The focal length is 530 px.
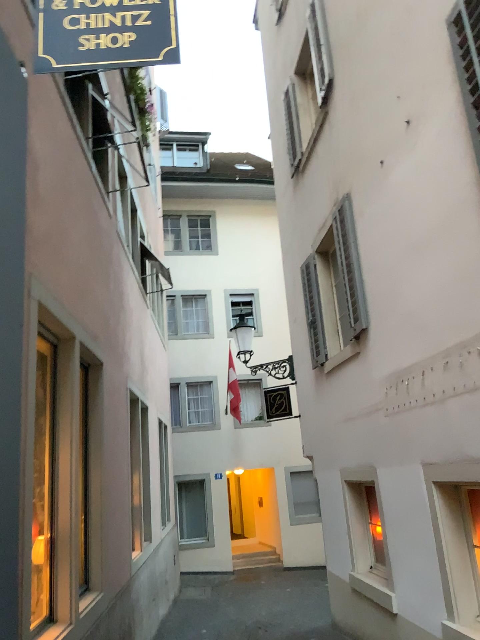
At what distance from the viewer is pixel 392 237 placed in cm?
477

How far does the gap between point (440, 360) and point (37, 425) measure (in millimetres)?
3037

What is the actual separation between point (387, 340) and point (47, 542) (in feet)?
10.7

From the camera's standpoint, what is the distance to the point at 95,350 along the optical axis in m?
4.87

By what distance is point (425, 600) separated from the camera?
14.3 feet

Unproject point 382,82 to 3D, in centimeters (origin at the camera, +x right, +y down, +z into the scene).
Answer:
(133, -214, 496)

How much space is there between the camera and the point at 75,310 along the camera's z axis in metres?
4.36

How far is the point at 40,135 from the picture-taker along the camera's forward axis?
3590mm

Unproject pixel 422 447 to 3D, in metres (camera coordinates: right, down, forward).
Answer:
(1.49, 1.09, 4.33)

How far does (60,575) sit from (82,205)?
3.07 metres

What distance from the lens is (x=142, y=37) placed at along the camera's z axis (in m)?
2.64

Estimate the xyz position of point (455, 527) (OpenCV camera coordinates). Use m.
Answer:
(1.68, 1.67, 4.16)

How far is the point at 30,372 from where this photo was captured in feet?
9.12

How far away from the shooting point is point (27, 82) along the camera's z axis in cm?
344

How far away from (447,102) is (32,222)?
2916 mm

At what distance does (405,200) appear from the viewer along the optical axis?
14.7 ft
